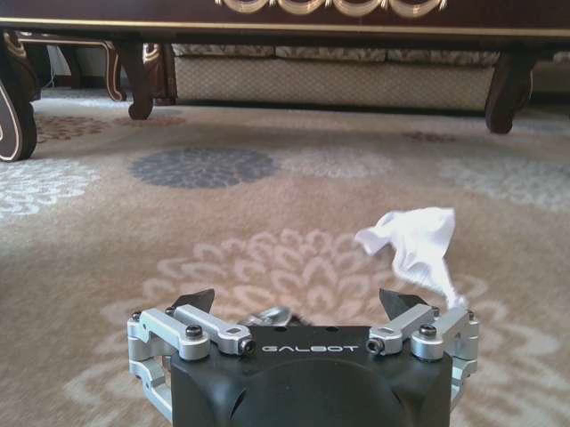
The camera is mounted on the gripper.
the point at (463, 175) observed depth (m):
0.85
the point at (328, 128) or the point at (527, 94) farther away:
point at (527, 94)
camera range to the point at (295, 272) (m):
0.44
